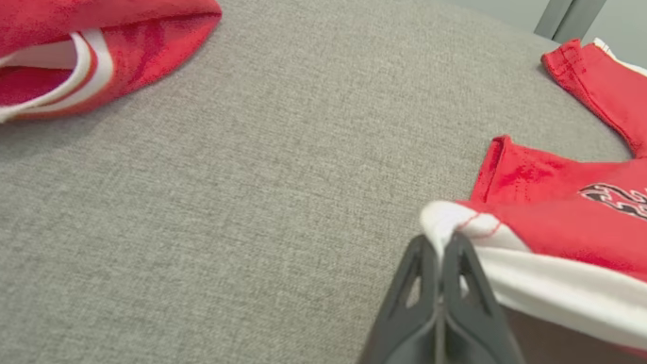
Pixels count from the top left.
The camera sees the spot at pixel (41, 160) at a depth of 175 mm.
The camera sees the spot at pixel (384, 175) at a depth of 195 mm.
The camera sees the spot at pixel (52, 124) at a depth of 186 mm.
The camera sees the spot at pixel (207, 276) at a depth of 153 mm.
